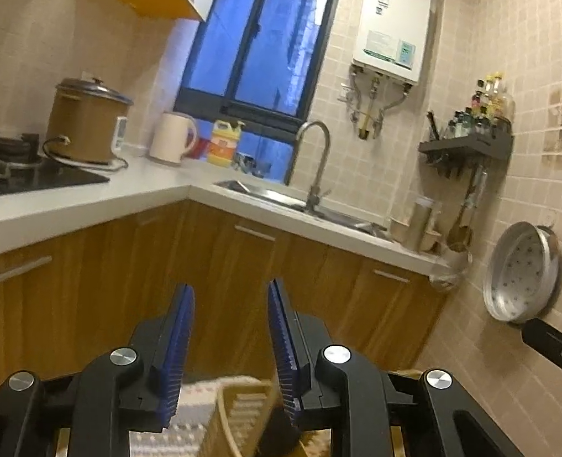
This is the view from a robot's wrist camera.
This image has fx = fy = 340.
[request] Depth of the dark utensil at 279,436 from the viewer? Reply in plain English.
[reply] Along the camera's viewing axis, the dark utensil at 279,436 is 7.0 inches out.
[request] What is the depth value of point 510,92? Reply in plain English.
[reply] The estimated depth of point 510,92 from the camera is 38.2 inches.
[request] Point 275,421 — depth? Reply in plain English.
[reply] The z-distance from the camera to point 275,421 is 7.0 inches.
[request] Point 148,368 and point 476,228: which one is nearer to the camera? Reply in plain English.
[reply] Of point 148,368 and point 476,228, the one in front from the camera's view is point 148,368.
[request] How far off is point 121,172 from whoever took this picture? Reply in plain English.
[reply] The camera is separated from point 121,172 by 37.1 inches.
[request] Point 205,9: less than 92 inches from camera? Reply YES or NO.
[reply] YES
